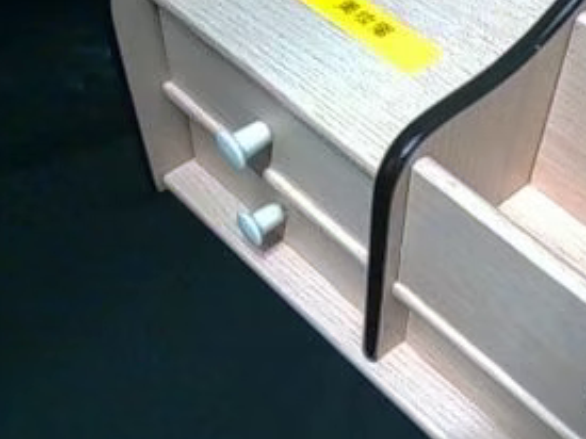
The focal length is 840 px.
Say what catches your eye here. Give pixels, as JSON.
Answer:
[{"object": "tiered storage box", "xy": [546, 224]}]

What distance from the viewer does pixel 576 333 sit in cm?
18.0

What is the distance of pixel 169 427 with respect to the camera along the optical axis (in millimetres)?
254

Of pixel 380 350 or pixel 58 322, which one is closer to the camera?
pixel 380 350

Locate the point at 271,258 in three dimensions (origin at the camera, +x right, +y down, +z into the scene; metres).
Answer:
(-0.007, 0.014, 0.289)

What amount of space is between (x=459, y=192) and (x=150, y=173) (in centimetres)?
14.9

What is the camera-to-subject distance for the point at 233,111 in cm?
26.2

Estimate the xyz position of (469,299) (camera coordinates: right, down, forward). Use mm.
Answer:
(45, 20, 208)

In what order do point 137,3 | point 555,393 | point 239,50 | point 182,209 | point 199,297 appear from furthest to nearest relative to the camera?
point 182,209 → point 199,297 → point 137,3 → point 239,50 → point 555,393

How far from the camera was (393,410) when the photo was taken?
254 mm

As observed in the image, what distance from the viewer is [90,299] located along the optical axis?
0.939ft

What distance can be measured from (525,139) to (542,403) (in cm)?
7.5

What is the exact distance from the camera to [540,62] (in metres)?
0.213

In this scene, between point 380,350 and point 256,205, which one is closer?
point 380,350

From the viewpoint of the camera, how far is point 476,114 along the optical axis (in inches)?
8.13

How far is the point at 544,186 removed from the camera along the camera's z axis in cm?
25.0

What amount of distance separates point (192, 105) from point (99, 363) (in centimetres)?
8.8

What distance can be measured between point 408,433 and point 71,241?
0.137m
